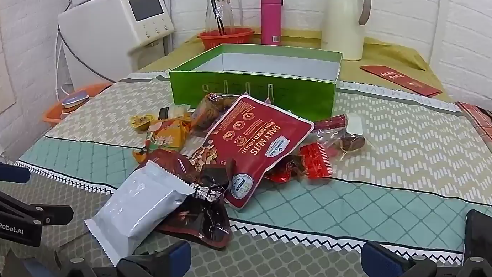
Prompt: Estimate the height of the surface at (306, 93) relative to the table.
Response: 0.049 meters

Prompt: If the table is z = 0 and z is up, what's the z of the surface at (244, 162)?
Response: 0.022 meters

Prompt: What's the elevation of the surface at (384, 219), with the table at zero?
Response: 0.000 meters

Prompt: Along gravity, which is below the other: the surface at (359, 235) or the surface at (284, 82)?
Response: the surface at (359, 235)

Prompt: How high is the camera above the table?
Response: 0.196 meters

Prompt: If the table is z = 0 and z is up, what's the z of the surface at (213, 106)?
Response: 0.044 meters

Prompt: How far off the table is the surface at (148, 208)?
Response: 0.030 meters

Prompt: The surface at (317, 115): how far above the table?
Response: 0.015 meters

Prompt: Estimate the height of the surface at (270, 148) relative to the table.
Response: 0.028 meters

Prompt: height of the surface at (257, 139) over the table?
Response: 0.034 meters

